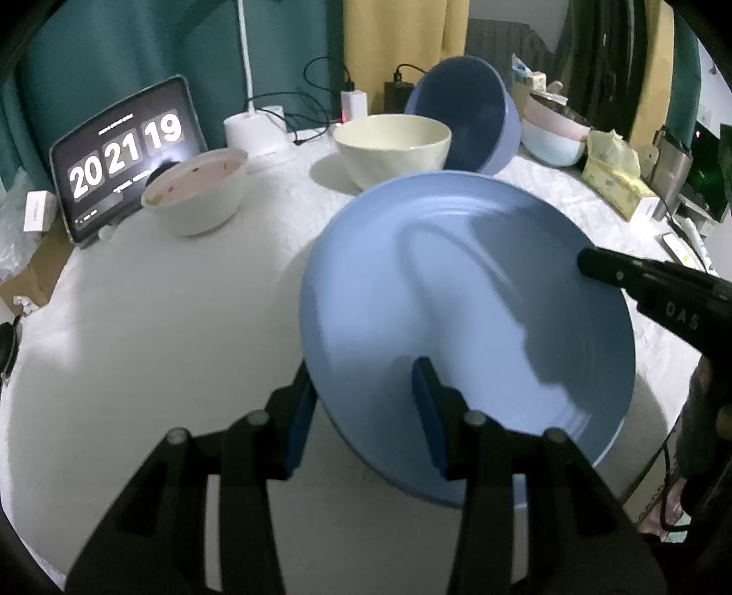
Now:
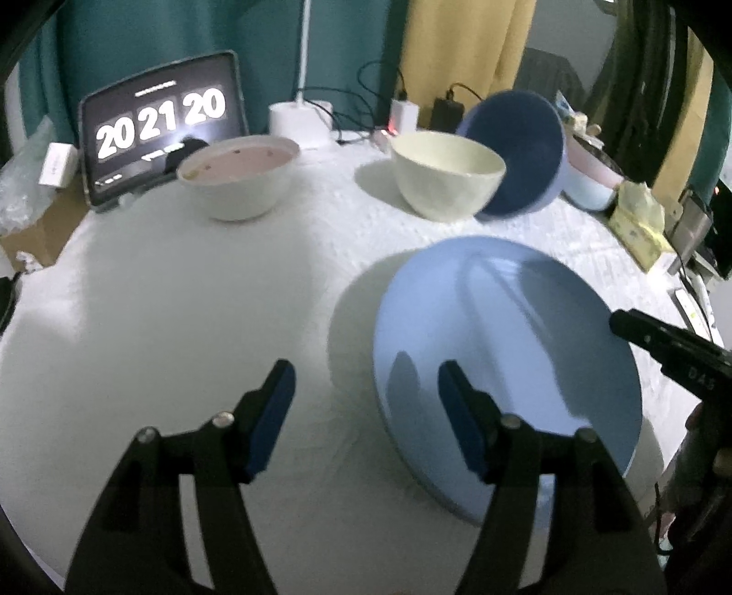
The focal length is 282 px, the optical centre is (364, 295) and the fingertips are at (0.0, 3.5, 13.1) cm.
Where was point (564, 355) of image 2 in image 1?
[538, 312]
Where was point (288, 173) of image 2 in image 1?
[242, 181]
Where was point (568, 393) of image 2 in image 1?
[545, 355]
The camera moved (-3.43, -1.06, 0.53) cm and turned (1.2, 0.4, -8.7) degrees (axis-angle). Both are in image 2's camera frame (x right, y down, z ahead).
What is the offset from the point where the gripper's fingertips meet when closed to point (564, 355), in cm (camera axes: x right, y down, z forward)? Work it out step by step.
Same point in image 1: (538, 312)
Lens distortion: too large to triangulate
Estimated depth: about 16.1 cm
Right of the camera: about 14.4 cm
Down from the camera: about 4.3 cm
From the fingertips = (right, down, depth) - fingertips = (14.4, 4.3, 16.1) - (0.0, 3.5, 13.1) = (14.4, 0.8, 3.0) cm
Between the fingers? no
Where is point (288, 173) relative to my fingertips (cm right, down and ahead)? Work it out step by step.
Same point in image 1: (242, 181)
Lens distortion: too large to triangulate
Estimated depth: about 22.6 cm
Right of the camera: about -6.6 cm
Down from the camera: about -10.8 cm
From the fingertips = (right, down, depth) - fingertips = (-6.6, -10.8, 22.6) - (0.0, 3.5, 13.1) = (-6.6, -14.3, 9.5) cm
Between the fingers? no
